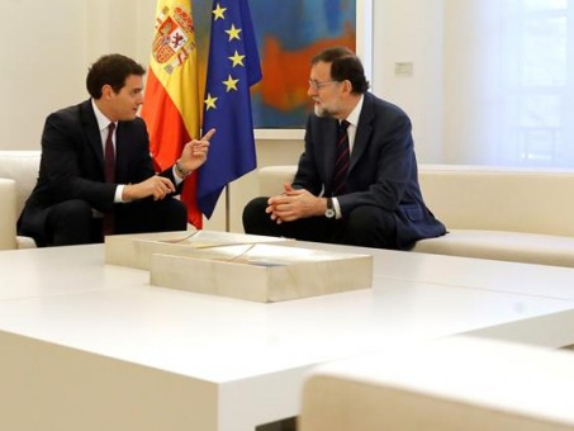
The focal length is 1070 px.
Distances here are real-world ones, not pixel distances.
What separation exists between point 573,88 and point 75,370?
446cm

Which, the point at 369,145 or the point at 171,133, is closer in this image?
the point at 369,145

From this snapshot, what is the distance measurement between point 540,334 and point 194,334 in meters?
0.63

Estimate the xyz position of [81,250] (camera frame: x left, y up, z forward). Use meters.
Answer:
(0.59, -0.10, 3.05)

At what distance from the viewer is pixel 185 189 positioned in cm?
537

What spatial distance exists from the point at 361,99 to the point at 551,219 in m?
0.94

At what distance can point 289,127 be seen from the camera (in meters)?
6.66

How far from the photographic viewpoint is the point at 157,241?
99.2 inches

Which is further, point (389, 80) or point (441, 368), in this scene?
point (389, 80)

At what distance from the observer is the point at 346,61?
4314mm

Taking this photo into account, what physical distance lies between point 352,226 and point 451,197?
2.74 ft

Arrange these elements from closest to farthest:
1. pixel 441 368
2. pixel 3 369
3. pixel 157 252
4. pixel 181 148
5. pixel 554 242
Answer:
pixel 441 368
pixel 3 369
pixel 157 252
pixel 554 242
pixel 181 148

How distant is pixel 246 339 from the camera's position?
160 centimetres

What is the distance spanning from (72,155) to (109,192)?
26cm

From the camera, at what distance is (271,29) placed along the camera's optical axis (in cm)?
671

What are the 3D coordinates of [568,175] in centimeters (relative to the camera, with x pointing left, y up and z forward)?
(-115, 16, 440)

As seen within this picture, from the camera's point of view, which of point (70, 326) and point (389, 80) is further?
point (389, 80)

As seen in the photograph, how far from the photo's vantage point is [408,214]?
4.17m

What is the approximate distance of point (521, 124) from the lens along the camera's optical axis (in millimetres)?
5701

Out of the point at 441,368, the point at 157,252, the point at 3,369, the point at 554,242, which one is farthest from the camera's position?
the point at 554,242

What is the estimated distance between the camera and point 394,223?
13.4 feet

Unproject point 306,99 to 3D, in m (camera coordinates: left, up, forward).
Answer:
(-0.12, 0.72, 6.59)

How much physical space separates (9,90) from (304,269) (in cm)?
558
